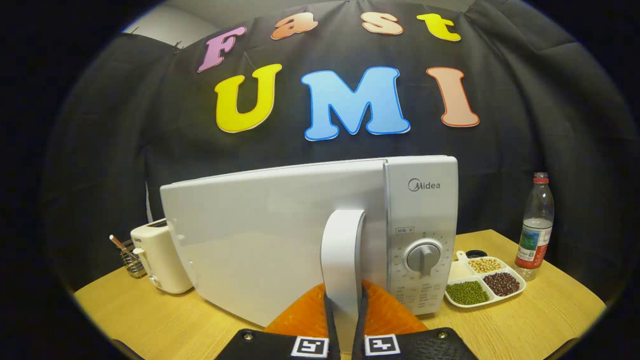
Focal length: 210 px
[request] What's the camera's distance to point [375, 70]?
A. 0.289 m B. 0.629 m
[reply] B
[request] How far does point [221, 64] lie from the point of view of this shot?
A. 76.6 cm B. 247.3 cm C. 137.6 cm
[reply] A
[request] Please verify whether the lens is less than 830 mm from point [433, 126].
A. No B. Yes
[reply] B
